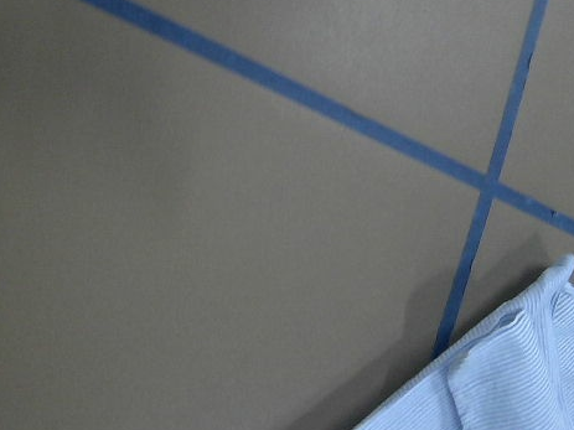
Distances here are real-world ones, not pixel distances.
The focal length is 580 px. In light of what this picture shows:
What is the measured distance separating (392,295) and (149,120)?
15.9 cm

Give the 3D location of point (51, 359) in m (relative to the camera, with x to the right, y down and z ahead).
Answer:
(-0.103, 0.064, 0.252)

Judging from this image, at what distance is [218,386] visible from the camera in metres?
0.280

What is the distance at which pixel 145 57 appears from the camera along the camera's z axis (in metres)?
0.270

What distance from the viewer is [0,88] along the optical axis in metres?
0.246

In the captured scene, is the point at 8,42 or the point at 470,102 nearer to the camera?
the point at 8,42

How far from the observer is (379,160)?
31.9cm

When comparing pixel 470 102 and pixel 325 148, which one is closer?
pixel 325 148

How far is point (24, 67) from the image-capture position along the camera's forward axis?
24.9 cm

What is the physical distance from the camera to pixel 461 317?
1.101 feet

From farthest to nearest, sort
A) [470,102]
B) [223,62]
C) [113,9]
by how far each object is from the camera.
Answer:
[470,102] → [223,62] → [113,9]

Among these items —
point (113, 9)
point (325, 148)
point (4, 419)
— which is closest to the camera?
point (4, 419)

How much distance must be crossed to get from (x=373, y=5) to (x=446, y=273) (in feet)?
0.514

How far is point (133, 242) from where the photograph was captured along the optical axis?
0.878ft

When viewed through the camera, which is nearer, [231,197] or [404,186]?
[231,197]

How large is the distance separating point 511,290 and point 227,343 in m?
0.181

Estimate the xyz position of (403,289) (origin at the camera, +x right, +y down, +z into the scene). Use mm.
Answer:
(65, 42, 322)

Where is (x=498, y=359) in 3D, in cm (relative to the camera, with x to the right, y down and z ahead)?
(11.4, 7.8, 30.8)

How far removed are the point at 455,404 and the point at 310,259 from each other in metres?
0.114

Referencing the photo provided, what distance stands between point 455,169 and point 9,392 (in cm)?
25.8

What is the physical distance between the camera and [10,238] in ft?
0.814

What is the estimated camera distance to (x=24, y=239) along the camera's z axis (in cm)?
25.0

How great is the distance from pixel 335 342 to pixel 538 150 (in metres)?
0.183
